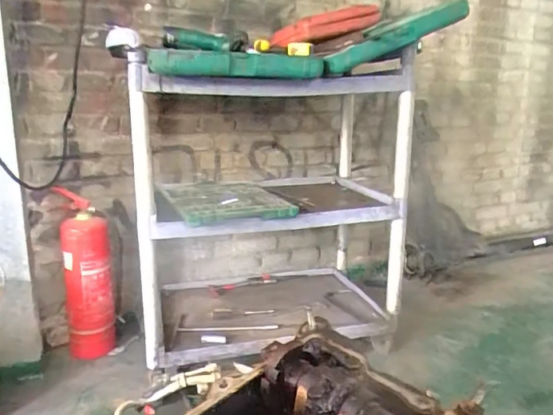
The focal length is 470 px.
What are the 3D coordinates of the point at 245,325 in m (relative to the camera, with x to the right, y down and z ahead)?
(-0.083, 0.314, 1.257)

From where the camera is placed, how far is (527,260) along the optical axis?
1.87 m

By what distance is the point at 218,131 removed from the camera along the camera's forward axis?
144.4cm

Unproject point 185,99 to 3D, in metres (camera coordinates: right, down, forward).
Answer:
(-0.259, -0.307, 1.337)

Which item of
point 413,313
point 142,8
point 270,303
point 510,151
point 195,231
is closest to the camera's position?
point 195,231

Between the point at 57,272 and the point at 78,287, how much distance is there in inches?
3.21

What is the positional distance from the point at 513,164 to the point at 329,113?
956 millimetres

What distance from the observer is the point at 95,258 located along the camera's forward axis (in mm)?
1262

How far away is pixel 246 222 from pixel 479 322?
0.84m

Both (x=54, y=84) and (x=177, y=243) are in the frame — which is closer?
(x=54, y=84)

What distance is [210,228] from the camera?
3.502 ft

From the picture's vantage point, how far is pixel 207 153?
1492 mm

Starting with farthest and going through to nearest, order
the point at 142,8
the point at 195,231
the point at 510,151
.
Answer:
the point at 510,151, the point at 142,8, the point at 195,231

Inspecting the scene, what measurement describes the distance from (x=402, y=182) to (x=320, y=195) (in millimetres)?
353

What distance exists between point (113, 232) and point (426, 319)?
1.02 m

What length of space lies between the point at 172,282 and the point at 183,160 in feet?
1.28

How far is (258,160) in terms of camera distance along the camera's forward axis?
157.2 centimetres

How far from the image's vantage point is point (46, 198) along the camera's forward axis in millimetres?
1300

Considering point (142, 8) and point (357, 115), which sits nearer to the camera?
point (142, 8)

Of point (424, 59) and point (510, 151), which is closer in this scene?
point (424, 59)

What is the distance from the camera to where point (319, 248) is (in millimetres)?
1747

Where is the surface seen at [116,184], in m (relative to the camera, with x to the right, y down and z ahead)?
(-0.477, -0.068, 1.399)

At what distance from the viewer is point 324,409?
0.28 m
